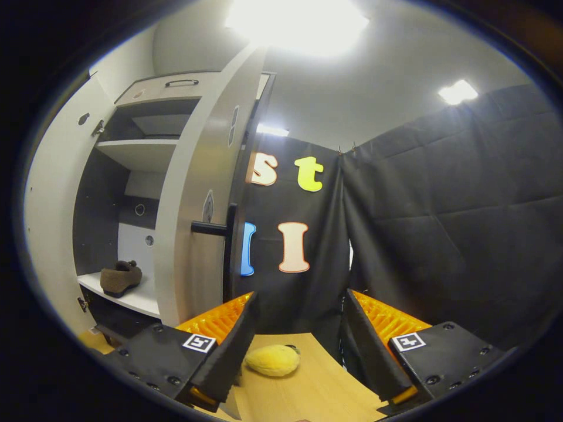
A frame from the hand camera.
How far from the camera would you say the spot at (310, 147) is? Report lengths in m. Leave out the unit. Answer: 1.231
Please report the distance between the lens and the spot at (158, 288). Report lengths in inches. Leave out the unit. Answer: 3.6
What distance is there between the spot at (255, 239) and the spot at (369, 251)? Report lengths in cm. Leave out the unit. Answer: 58.5
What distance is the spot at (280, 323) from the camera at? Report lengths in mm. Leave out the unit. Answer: 855
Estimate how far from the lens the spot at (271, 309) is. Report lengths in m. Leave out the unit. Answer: 0.866
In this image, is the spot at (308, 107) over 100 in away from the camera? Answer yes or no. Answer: No.
